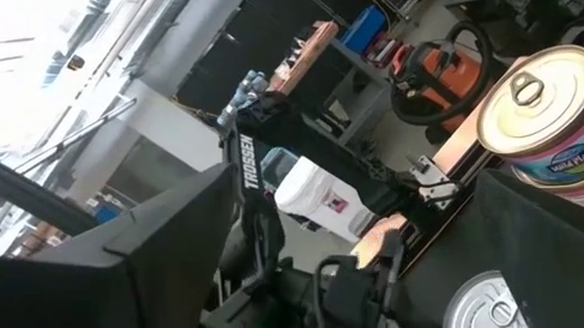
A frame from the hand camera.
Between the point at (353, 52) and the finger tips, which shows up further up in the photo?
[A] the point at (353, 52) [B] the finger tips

A

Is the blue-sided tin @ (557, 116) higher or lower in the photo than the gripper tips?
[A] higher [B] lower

A

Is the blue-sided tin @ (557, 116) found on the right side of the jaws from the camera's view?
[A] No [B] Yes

B

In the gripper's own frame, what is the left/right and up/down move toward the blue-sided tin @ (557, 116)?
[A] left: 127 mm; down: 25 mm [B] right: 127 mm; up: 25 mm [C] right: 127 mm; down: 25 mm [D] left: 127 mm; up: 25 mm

C

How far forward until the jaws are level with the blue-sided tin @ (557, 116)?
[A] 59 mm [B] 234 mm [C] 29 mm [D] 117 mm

D

